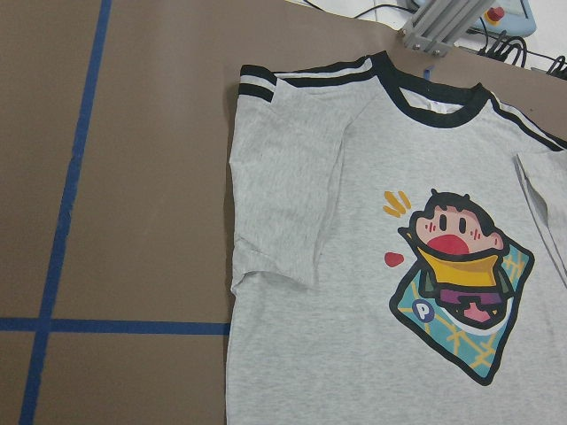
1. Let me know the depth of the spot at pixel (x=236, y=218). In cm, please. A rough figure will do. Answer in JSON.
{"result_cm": 39}
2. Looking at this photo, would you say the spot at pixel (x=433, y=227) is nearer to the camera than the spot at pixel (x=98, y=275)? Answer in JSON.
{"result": false}
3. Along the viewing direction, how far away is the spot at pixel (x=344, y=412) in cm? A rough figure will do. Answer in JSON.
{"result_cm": 36}
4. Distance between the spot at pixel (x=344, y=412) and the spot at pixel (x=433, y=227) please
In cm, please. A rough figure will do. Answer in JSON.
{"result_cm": 23}
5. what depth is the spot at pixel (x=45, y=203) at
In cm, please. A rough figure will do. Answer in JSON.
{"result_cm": 35}
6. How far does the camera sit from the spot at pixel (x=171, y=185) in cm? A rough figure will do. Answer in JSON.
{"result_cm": 39}
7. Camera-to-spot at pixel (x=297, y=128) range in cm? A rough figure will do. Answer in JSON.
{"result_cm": 45}
